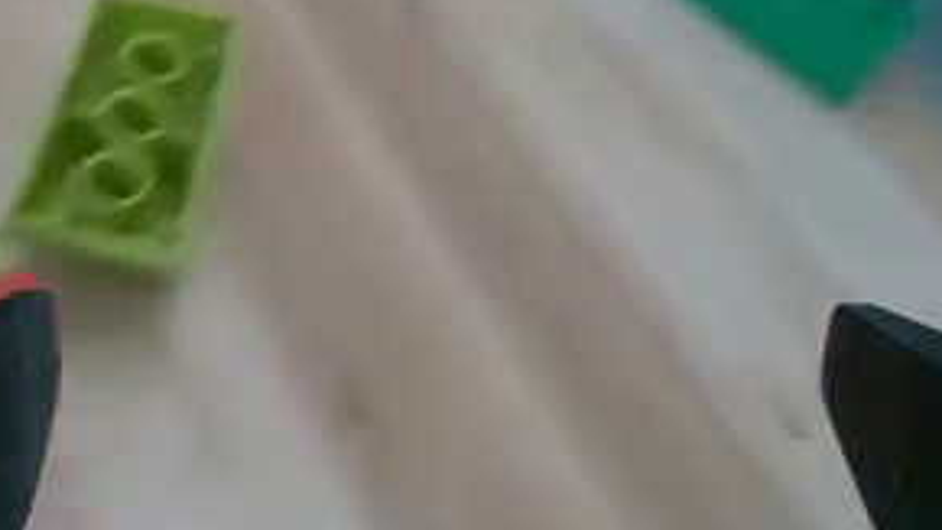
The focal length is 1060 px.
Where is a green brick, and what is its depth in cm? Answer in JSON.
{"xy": [134, 134], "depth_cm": 20.8}
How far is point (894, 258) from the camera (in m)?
0.25
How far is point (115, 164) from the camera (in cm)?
19.5
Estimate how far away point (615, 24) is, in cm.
28.9
